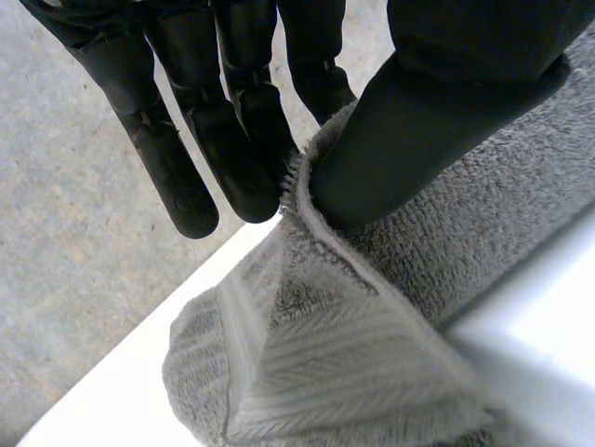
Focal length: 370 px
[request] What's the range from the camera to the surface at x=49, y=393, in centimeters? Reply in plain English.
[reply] In camera coordinates, the surface at x=49, y=393 has a depth of 53.9 cm.
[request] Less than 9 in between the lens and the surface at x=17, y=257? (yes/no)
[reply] No.
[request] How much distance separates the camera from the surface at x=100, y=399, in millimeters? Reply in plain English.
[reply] The range from the camera to the surface at x=100, y=399 is 439 mm.
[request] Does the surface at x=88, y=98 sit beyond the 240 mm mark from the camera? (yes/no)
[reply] Yes.
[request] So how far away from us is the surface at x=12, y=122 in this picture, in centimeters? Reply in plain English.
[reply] Relative to the camera, the surface at x=12, y=122 sits at a depth of 50.3 cm.
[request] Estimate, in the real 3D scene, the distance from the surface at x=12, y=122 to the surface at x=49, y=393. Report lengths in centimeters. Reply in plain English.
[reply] The 3D distance between the surface at x=12, y=122 and the surface at x=49, y=393 comes to 39.6 cm.
